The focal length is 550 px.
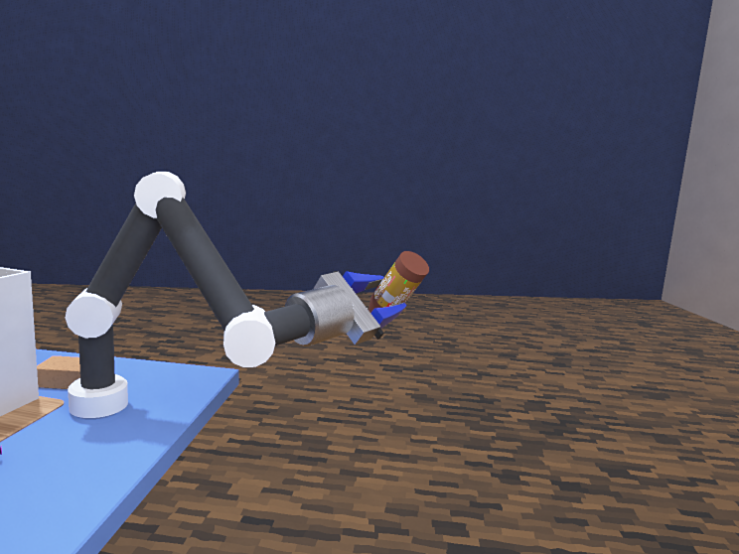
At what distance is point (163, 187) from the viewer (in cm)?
63.4

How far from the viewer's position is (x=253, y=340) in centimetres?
56.6

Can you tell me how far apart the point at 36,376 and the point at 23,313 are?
3.54 inches

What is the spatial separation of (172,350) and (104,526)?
7.595 feet

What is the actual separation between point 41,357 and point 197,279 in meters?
0.423

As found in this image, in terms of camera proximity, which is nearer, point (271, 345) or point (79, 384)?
point (271, 345)

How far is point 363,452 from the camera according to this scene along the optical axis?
1.886 metres

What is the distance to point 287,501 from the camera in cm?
159.3

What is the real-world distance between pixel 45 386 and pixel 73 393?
11.7cm

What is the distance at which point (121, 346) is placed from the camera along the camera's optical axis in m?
2.701

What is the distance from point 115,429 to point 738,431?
2414 mm

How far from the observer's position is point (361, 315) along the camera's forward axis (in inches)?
26.80

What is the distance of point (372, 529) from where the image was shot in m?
1.500

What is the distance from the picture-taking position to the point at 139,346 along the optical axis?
2.716 metres

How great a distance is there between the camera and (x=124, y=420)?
2.217 feet

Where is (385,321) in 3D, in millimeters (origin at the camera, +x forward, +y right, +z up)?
(707, 21, -57)

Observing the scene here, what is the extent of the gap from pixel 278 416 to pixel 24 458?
1.553 metres

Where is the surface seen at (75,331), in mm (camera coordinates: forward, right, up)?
(647, -349, -64)

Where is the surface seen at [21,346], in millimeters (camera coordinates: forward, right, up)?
(678, -435, -88)
